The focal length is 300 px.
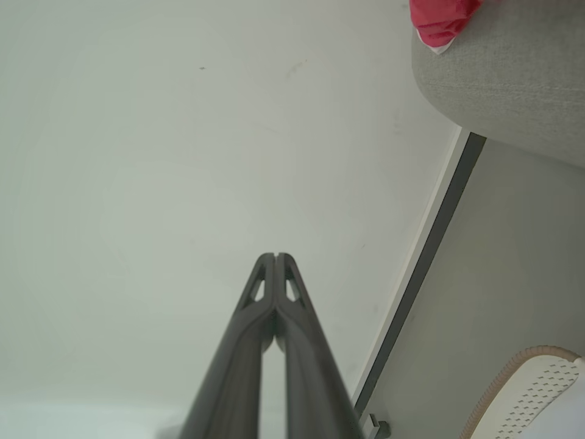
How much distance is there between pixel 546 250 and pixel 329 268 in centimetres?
41.7

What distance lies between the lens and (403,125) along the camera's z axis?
621mm

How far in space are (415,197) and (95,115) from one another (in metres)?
0.68

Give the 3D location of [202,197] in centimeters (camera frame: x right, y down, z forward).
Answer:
(-19.6, -4.6, 63.4)

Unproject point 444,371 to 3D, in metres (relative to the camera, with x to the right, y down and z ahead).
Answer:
(0.364, 0.364, 0.690)

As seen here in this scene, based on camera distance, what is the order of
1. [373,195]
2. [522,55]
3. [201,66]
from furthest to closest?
[373,195] → [201,66] → [522,55]

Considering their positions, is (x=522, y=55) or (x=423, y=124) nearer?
(x=522, y=55)

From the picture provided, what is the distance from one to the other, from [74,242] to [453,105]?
755mm

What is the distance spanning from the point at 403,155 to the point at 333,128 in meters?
0.16

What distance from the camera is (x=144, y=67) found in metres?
0.53

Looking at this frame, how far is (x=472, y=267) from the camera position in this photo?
66.0 cm

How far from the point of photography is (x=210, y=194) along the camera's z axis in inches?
24.97

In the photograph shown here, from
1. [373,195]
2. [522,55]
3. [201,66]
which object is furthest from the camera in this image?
[373,195]

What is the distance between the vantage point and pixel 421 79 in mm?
341

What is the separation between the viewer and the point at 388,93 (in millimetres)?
595

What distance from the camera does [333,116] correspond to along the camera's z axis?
59.9 centimetres

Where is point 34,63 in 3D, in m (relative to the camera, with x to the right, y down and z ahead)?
(-0.456, -0.277, 0.507)

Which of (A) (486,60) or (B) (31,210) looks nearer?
(A) (486,60)

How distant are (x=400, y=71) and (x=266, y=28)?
256 mm

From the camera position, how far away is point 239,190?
2.087 ft

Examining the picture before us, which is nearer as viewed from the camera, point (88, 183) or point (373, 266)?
point (88, 183)

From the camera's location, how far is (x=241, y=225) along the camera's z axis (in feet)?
2.19

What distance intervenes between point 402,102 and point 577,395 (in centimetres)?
53.8
